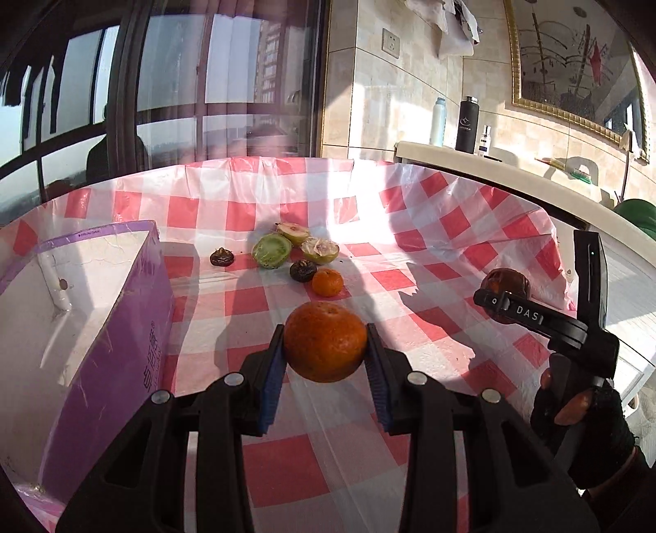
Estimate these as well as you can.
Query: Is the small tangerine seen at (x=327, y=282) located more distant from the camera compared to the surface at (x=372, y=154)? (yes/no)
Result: No
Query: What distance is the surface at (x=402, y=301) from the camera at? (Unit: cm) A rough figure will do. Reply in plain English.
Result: Roughly 34 cm.
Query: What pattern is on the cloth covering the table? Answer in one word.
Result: Checked
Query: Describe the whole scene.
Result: A table by a large window holds several pieces of fruit and an open purple box with a pale inside. Black gripper jaws hold an orange fruit in the foreground, while a second black gripper, held by a hand, is on the right. Behind the table are a tiled wall, a counter with bottles and a framed mirror.
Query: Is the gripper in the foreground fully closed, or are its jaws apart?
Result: Its jaws are apart, gripping a round orange fruit between them.
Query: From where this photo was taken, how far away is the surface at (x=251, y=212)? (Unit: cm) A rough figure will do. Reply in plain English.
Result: That's 44 cm.
